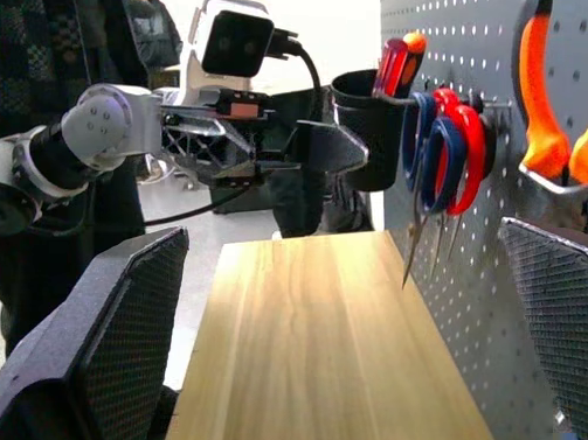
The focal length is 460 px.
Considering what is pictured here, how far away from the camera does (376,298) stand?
62.4cm

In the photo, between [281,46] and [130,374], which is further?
[281,46]

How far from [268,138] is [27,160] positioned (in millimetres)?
237

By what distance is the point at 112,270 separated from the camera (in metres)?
0.075

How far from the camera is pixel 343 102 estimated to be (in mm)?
459

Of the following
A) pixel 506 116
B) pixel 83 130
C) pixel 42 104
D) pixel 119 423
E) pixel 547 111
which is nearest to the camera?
pixel 119 423

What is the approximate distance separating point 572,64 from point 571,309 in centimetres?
20.2

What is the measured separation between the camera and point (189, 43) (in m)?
0.334

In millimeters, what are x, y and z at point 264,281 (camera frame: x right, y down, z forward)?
(-43, 91, 685)

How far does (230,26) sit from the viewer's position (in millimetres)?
285

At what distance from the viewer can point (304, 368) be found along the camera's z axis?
50.4 cm

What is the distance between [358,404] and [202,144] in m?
0.293

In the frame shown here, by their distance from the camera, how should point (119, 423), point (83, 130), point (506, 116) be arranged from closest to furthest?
point (119, 423), point (506, 116), point (83, 130)

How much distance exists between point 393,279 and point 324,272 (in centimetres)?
10.2

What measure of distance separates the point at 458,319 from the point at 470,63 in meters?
0.249

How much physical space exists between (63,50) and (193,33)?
1.425 ft

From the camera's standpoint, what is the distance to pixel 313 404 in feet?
1.489

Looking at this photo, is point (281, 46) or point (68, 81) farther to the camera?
point (68, 81)

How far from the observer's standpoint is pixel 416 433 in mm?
408

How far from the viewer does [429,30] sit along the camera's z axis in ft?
1.438

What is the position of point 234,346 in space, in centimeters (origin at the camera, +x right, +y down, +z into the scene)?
(-7.1, 15.0, 55.3)

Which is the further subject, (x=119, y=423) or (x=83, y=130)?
(x=83, y=130)

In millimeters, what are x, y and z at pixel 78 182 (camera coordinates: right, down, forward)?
(-194, -34, 417)
